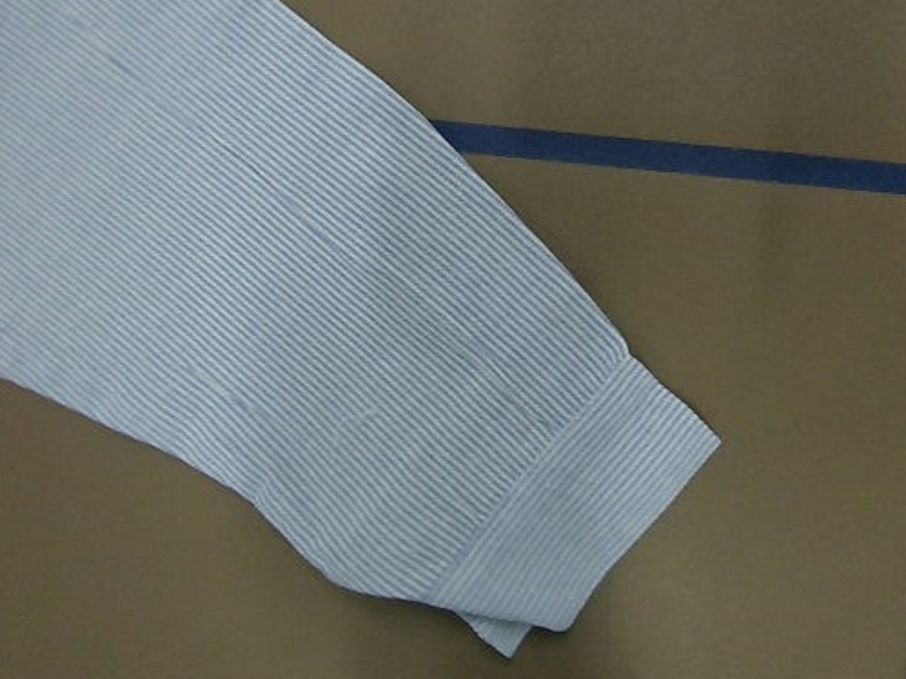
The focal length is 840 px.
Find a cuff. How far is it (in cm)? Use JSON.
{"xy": [623, 458], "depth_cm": 27.7}
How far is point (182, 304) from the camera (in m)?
0.288
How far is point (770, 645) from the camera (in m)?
0.282
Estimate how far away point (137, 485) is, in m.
0.297
